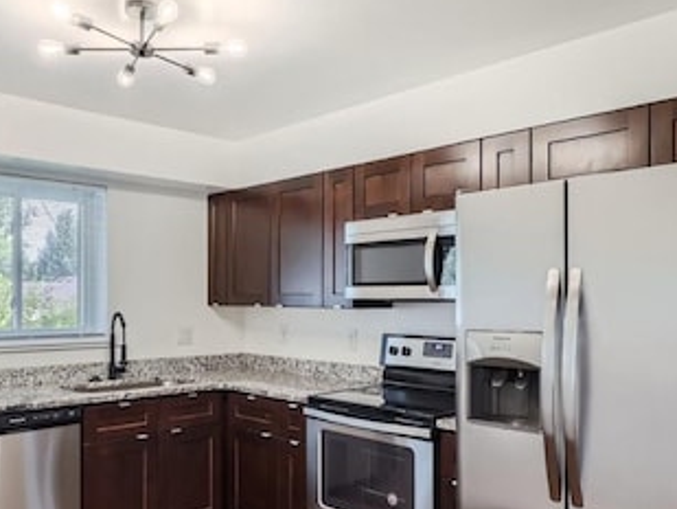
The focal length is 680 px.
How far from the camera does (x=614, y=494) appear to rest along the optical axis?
2.04 meters

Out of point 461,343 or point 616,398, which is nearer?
point 616,398

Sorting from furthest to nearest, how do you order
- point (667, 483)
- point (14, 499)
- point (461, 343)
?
1. point (14, 499)
2. point (461, 343)
3. point (667, 483)

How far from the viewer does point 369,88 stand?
11.9 feet

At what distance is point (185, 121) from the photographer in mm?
4202

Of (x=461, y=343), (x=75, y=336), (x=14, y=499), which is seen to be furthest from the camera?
(x=75, y=336)

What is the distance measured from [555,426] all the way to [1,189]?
130 inches

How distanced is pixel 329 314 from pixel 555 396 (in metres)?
2.36

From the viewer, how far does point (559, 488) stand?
215cm

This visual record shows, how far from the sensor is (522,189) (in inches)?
91.0

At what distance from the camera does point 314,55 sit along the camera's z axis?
313cm

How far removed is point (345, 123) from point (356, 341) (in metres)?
1.31

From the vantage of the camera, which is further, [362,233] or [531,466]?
[362,233]

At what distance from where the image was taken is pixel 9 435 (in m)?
3.18

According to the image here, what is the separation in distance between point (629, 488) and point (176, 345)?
3276 millimetres

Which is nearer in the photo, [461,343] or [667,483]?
[667,483]

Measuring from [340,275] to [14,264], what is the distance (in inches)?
76.6

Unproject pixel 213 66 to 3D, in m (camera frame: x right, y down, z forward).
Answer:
(-0.60, -0.89, 3.26)

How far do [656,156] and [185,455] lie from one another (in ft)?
9.46

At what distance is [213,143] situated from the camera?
4619 mm

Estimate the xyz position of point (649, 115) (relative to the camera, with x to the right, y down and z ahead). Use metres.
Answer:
(1.17, -0.52, 2.68)

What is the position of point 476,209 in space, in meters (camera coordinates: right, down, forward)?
(0.48, -0.15, 2.43)

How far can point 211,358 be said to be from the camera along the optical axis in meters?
4.80
